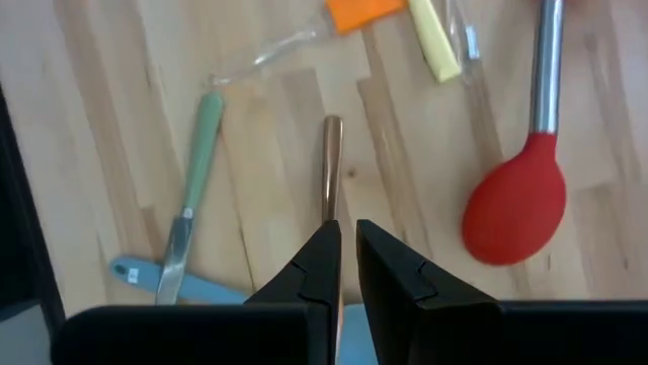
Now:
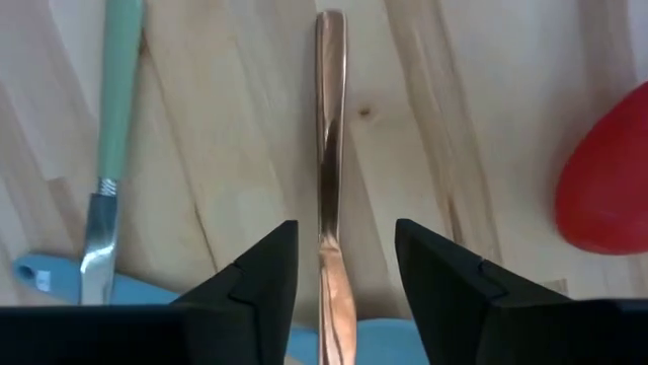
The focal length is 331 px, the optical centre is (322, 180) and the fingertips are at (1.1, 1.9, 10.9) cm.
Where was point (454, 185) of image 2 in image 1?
[403, 217]
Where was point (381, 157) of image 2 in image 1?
[360, 201]
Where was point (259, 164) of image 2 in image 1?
[284, 202]
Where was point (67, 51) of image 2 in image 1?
[169, 129]
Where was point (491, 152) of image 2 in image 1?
[425, 199]
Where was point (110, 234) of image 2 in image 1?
[185, 244]
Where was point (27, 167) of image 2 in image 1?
[129, 199]
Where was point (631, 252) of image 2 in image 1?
[507, 263]
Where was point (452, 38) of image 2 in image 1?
[403, 134]
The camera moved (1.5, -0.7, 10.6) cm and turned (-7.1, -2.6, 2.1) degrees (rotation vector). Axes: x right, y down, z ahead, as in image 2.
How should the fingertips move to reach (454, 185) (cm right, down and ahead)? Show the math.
Match in image 1: (403, 217)
Lens distortion: small
With the camera's turn undone = (403, 217) rotated by (7.1, 2.6, -2.1) degrees = (419, 173)
Shift in x = 419 - 454 = -35 px
Pixels from centre = 419 - 322 = 97 px
Depth = (focal length * move right - pixels from centre * move ahead) / shift = (331 * 1.5 - 97 * 10.6) / (-35) = (496.5 - 1028.2) / (-35) = -531.7 / (-35) = 15.2 cm
Right of the camera = (x - centre x) * depth / focal length = (454 - 322) * 15.2 / 331 = 6.1 cm
Down from the camera = (y - centre y) * depth / focal length = (185 - 180) * 15.2 / 331 = 0.2 cm
Offset = (right, down, depth) - fingertips = (6.1, 0.2, 15.2) - (1.1, 1.9, 10.9) = (5.0, -1.7, 4.3) cm
Would the fingertips close on that exact spot? no
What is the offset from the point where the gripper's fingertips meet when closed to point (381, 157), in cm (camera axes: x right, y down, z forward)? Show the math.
Match in image 1: (360, 201)
Lens distortion: small
With the camera's turn undone = (360, 201) rotated by (7.1, 2.6, -2.1) degrees = (375, 158)
Shift in x = 375 - 381 = -6 px, too small to triangulate
Estimated depth: about 16.4 cm
Right of the camera = (x - centre x) * depth / focal length = (381 - 322) * 16.4 / 331 = 2.9 cm
Down from the camera = (y - centre y) * depth / focal length = (157 - 180) * 16.4 / 331 = -1.1 cm
Offset = (right, down, depth) - fingertips = (2.9, -1.1, 16.4) - (1.1, 1.9, 10.9) = (1.8, -3.0, 5.5) cm
Would the fingertips close on that exact spot? no
